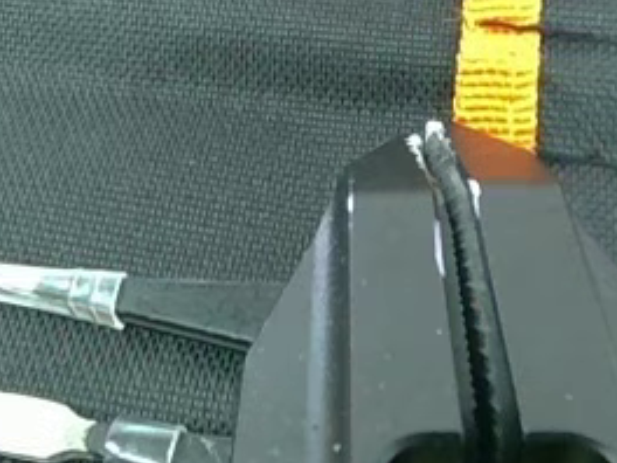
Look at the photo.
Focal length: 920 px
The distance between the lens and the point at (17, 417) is 4 inches.
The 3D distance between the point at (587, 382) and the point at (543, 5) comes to 3 inches.
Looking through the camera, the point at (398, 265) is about 3 inches away.
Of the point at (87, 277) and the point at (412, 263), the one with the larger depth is the point at (87, 277).
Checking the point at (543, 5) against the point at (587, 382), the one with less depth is the point at (587, 382).
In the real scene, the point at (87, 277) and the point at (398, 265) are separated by 2 inches, point to point.
